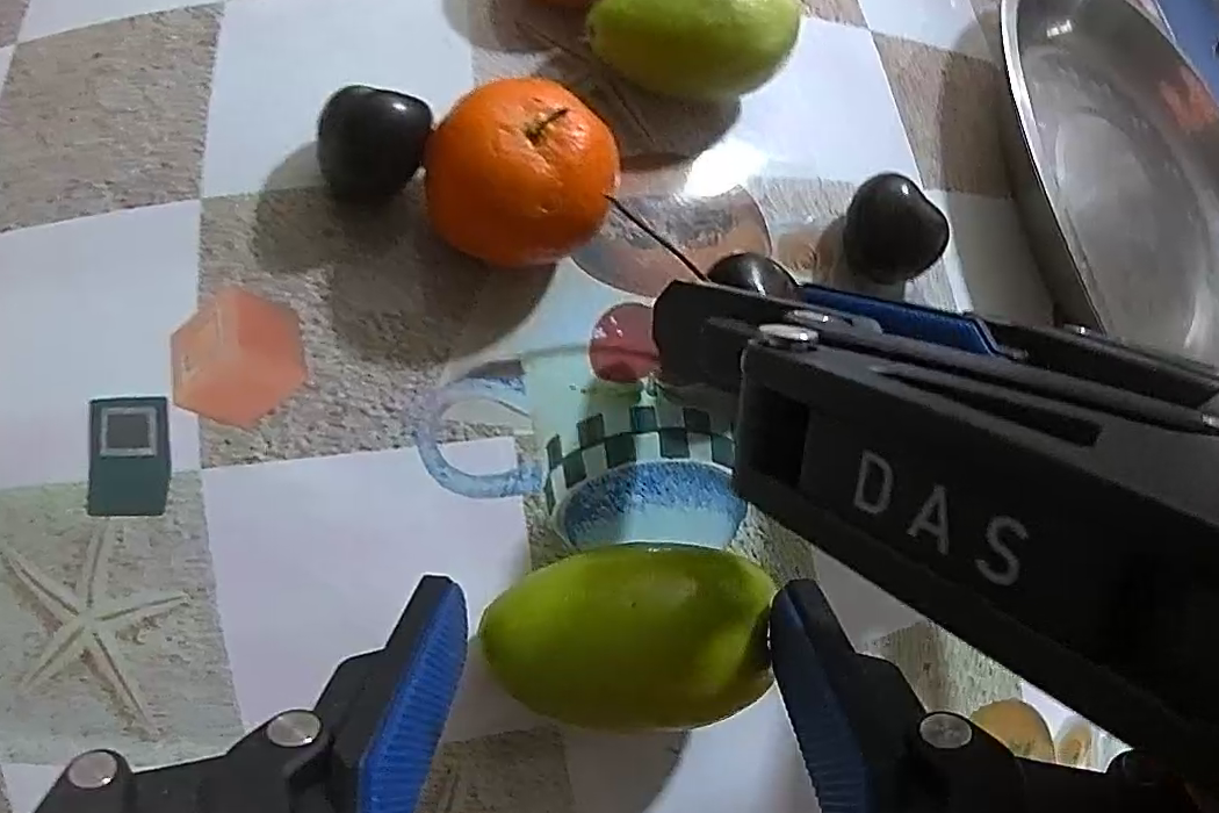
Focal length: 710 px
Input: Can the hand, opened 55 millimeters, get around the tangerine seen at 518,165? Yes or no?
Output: yes
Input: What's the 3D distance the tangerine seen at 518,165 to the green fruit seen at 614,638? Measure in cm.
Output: roughly 8.7 centimeters
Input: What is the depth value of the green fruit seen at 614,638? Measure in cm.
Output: roughly 11.6 centimeters
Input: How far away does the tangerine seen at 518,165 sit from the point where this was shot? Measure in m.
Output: roughly 0.127 meters
